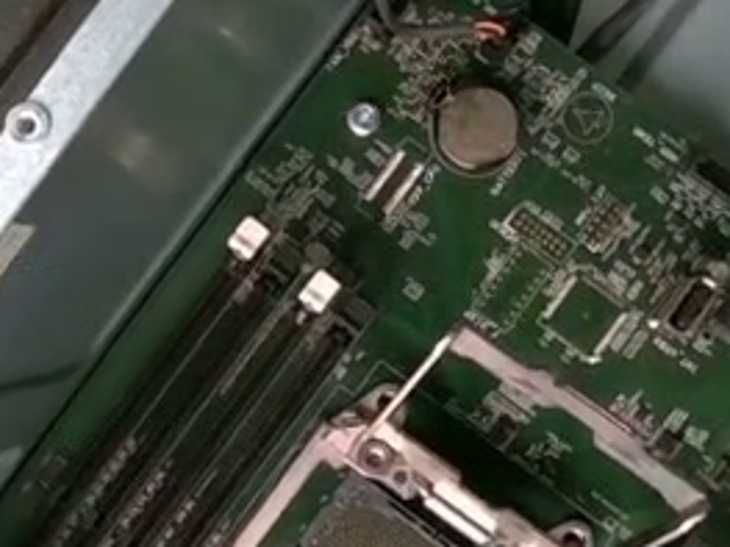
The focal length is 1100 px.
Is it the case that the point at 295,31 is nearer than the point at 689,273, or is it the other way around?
the point at 295,31

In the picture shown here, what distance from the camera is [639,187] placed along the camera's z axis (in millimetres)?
270

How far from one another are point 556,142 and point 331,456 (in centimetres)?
9.5

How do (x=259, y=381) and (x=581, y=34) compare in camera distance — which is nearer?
(x=259, y=381)

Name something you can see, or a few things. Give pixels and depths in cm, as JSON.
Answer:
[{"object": "cpu cover", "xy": [589, 417], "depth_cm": 26.8}]

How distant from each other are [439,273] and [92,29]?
0.157 meters

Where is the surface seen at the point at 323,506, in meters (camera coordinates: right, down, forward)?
(-0.010, 0.057, 0.268)

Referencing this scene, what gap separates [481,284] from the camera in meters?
0.270

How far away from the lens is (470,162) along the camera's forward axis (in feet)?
0.867

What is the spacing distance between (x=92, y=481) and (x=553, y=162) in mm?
137

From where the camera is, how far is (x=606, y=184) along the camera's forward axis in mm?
270

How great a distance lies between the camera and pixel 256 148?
271mm

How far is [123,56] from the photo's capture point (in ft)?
0.404

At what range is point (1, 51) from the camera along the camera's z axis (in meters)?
0.123

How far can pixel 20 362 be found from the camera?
0.706ft

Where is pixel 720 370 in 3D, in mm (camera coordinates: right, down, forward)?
(87, 24, 268)

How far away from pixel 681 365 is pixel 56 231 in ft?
0.518
